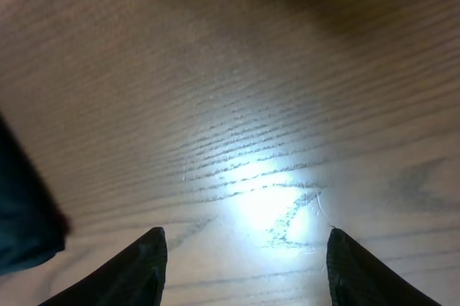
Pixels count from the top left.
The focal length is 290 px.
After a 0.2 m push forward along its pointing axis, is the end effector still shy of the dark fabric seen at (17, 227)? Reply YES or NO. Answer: NO.
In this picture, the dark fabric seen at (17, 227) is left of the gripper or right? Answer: Left.
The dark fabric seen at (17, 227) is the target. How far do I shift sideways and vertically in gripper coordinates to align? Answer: Left 0.174 m, down 0.074 m.
